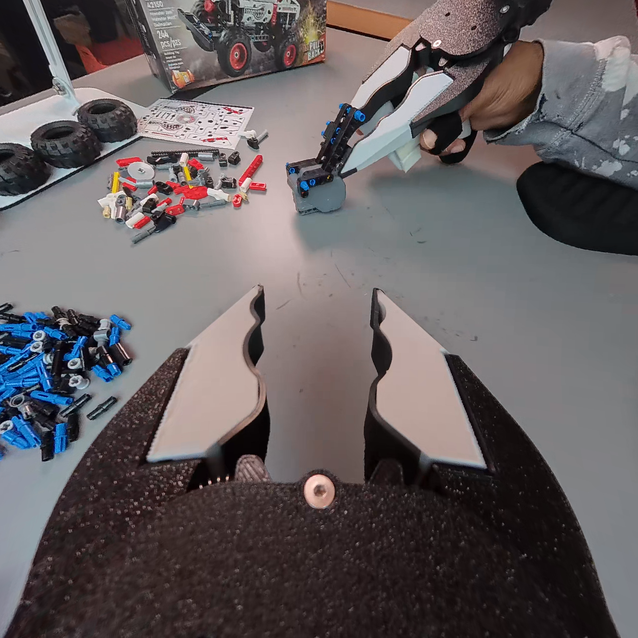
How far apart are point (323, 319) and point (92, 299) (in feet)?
0.590

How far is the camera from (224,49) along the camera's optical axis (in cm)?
37.0

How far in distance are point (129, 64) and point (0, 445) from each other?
56.0cm

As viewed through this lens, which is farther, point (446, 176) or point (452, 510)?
point (446, 176)

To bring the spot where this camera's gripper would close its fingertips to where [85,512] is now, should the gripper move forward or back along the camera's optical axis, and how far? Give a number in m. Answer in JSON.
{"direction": "back", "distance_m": 0.101}

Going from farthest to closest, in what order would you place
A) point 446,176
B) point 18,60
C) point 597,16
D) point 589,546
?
point 18,60, point 597,16, point 446,176, point 589,546

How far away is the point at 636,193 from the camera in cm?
26.8

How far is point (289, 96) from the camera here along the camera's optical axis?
0.392 m

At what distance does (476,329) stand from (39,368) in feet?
1.005

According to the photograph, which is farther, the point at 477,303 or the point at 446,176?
the point at 446,176

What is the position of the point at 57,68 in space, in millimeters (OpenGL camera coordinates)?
(-307, 294, -314)

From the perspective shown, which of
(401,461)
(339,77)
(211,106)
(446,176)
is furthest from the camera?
(339,77)

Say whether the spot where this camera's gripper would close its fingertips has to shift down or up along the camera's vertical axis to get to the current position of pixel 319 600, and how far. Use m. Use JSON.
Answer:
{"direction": "down", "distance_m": 0.056}

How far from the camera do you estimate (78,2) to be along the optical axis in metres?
1.495

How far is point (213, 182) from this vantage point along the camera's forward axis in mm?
288

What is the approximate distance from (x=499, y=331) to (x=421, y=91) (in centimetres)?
19.8

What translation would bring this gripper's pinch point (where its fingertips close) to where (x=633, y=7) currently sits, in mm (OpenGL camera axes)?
(706, 683, -447)

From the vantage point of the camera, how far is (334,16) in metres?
0.534

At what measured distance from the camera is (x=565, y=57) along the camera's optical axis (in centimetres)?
22.0

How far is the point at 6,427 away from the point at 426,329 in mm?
278

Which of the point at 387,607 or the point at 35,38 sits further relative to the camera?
the point at 35,38

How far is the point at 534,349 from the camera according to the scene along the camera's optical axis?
0.201 m

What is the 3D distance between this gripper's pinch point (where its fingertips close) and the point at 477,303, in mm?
147

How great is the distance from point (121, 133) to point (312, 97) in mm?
258

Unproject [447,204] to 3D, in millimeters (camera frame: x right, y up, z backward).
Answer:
(136, 121, -283)

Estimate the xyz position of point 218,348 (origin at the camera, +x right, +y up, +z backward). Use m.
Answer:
(-0.035, -0.010, -0.093)

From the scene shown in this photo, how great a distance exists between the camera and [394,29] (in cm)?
50.4
